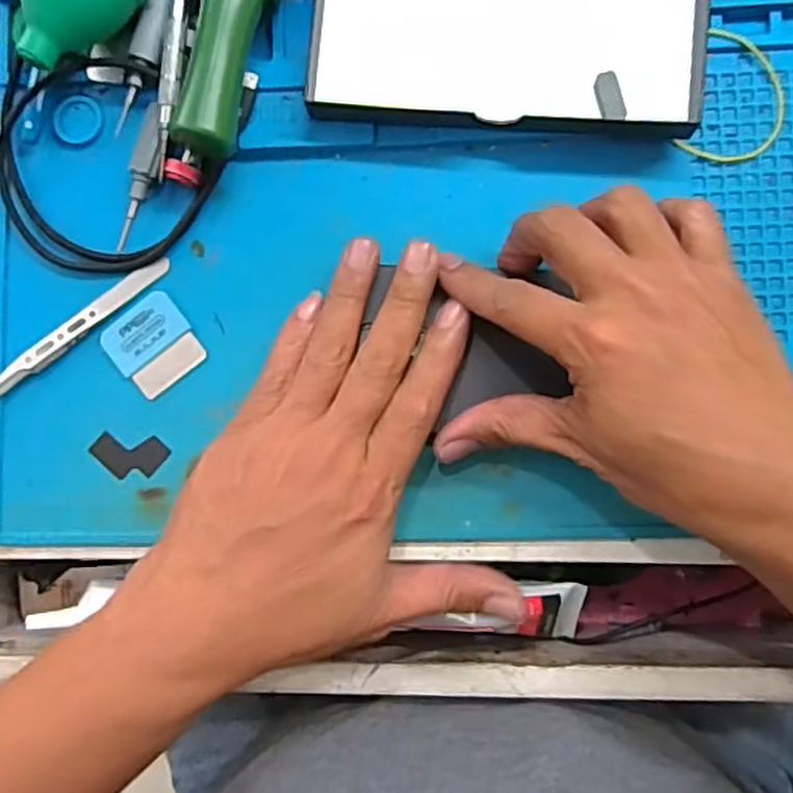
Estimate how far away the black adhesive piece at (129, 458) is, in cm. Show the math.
Endpoints: (88, 451), (169, 457)
Actual size ≈ 3.9 cm
Apparent size = √((169 − 88)² + (457 − 451)²) = 81 px
Focal length ≈ 740 px
Distance = focal length × actual size ÷ apparent size = 740 × 3.9 ÷ 81 = 35.6 cm
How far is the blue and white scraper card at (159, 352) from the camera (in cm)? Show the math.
Endpoints: (127, 310), (181, 379)
Actual size ≈ 4.2 cm
Apparent size = √((181 − 127)² + (379 − 310)²) = 88 px
Distance = focal length × actual size ÷ apparent size = 740 × 4.2 ÷ 88 = 35.3 cm
